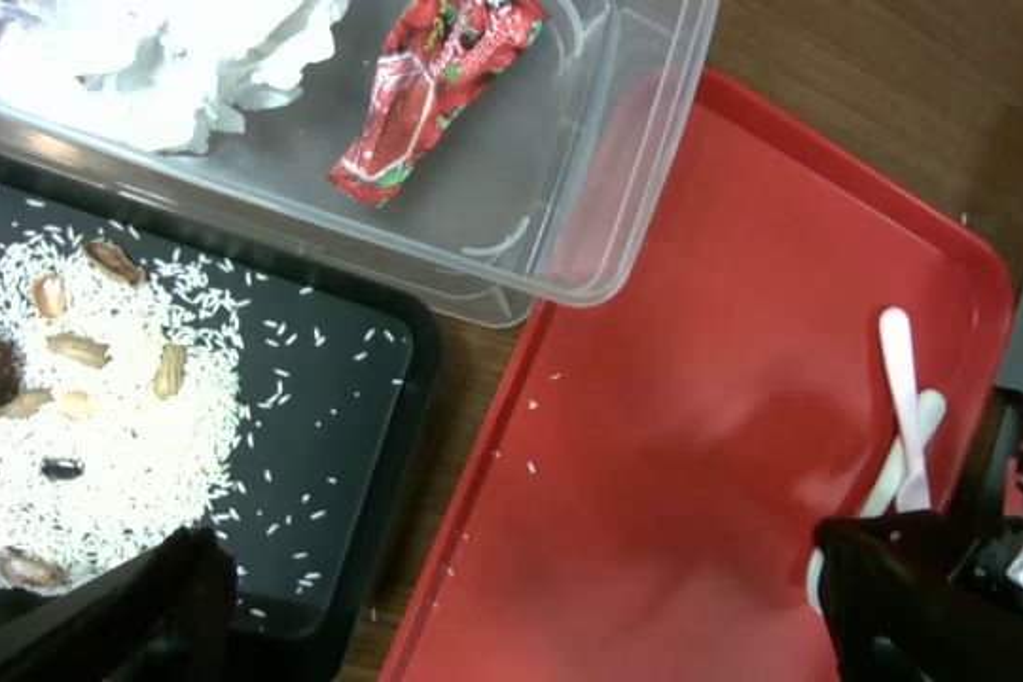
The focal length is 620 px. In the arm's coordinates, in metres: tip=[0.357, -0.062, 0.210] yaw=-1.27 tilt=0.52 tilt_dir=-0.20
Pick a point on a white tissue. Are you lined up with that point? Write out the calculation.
White tissue: pixel (141, 72)
Going straight down, the gripper lands at: (411, 408)
Offset right in the picture ~ -0.114 m
Offset up in the picture ~ 0.142 m
Picture right, in the arm's axes = (cos(yaw), sin(yaw)) = (cos(-1.27), sin(-1.27)) = (0.296, -0.955)
Picture up, in the arm's axes = (-sin(yaw), cos(yaw)) = (0.955, 0.296)
Move = offset right * picture right + offset up * picture up = -0.114 * (0.296, -0.955) + 0.142 * (0.955, 0.296) = (0.102, 0.151) m
New position = tip + move = (0.357, -0.062) + (0.102, 0.151) = (0.459, 0.089) m
Length of the move = sqrt(0.102**2 + 0.151**2) = 0.182 m
Lined up (within 0.02 m)? 0.182 >= 0.02, so no
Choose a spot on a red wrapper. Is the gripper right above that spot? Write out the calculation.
Red wrapper: pixel (457, 40)
Going straight down, the gripper lands at: (411, 408)
Offset right in the picture ~ 0.018 m
Offset up in the picture ~ 0.176 m
Picture right, in the arm's axes = (cos(yaw), sin(yaw)) = (cos(-1.27), sin(-1.27)) = (0.296, -0.955)
Picture up, in the arm's axes = (-sin(yaw), cos(yaw)) = (0.955, 0.296)
Move = offset right * picture right + offset up * picture up = 0.018 * (0.296, -0.955) + 0.176 * (0.955, 0.296) = (0.173, 0.035) m
New position = tip + move = (0.357, -0.062) + (0.173, 0.035) = (0.530, -0.027) m
Length of the move = sqrt(0.173**2 + 0.035**2) = 0.177 m
Lined up (within 0.02 m)? 0.177 >= 0.02, so no
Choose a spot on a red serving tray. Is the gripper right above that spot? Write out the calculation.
Red serving tray: pixel (688, 429)
Going straight down, the gripper lands at: (411, 408)
Offset right in the picture ~ 0.154 m
Offset up in the picture ~ -0.015 m
Picture right, in the arm's axes = (cos(yaw), sin(yaw)) = (cos(-1.27), sin(-1.27)) = (0.296, -0.955)
Picture up, in the arm's axes = (-sin(yaw), cos(yaw)) = (0.955, 0.296)
Move = offset right * picture right + offset up * picture up = 0.154 * (0.296, -0.955) + (-0.015) * (0.955, 0.296) = (0.031, -0.152) m
New position = tip + move = (0.357, -0.062) + (0.031, -0.152) = (0.388, -0.214) m
Length of the move = sqrt(0.031**2 + (-0.152)**2) = 0.155 m
Lined up (within 0.02 m)? 0.155 >= 0.02, so no
